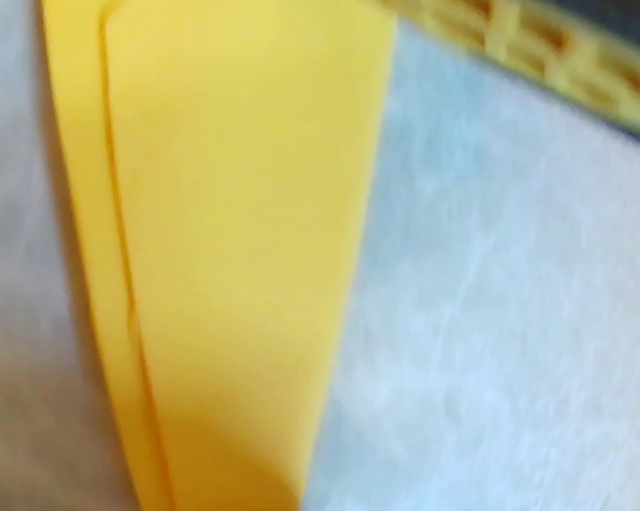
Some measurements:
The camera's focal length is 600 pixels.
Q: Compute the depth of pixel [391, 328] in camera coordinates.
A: Around 4 in.
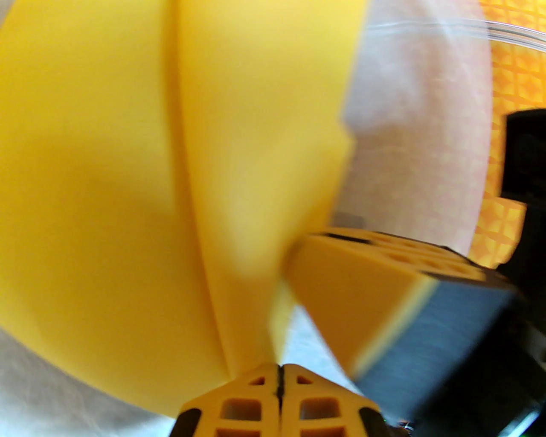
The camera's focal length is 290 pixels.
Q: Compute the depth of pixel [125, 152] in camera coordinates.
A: Around 2 in.
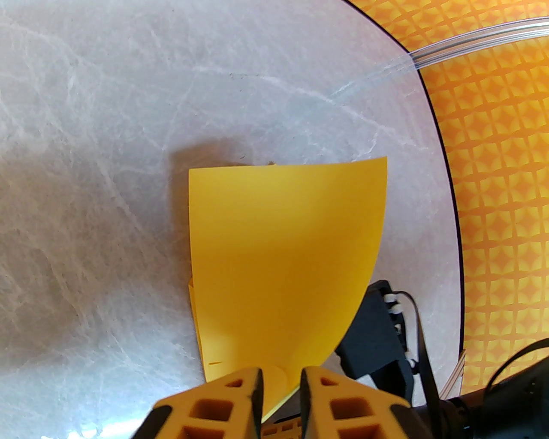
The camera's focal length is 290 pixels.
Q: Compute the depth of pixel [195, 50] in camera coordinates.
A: Around 6 in.
